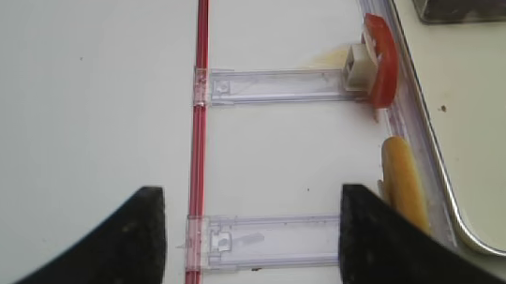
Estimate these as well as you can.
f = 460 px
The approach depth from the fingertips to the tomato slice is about 23.4 cm.
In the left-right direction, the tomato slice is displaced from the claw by 10.5 cm to the right.
